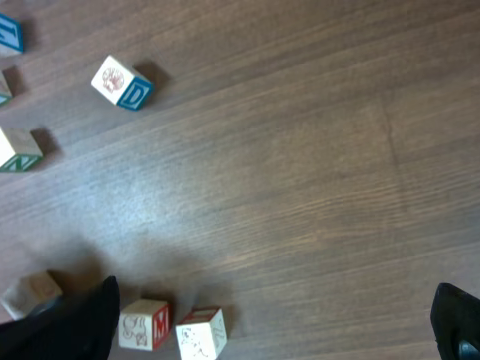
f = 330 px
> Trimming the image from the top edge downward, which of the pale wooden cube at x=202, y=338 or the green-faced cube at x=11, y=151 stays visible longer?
the pale wooden cube
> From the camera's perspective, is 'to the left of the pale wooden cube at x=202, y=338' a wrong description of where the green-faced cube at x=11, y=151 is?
no
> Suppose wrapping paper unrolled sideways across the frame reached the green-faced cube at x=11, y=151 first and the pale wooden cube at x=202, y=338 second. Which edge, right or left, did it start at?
left
